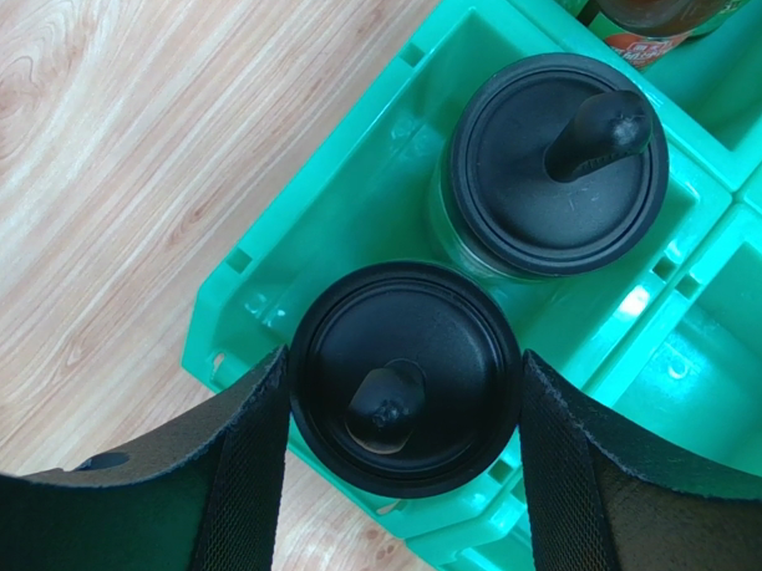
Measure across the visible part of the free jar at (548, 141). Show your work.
Actual size ≈ 6.1 cm
Opposite edges: (548, 54), (548, 276)
Size in pixels = 276 − 54 = 222 px
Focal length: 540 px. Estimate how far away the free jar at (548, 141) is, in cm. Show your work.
Distance from the camera = focal length × actual size / size in pixels = 540 × 6.1 / 222 = 14.8 cm
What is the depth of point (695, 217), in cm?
18.3
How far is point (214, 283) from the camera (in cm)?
17.7
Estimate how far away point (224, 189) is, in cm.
25.3
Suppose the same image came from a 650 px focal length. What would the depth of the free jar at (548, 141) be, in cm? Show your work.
Distance from the camera = focal length × actual size / size in pixels = 650 × 6.1 / 222 = 17.9 cm
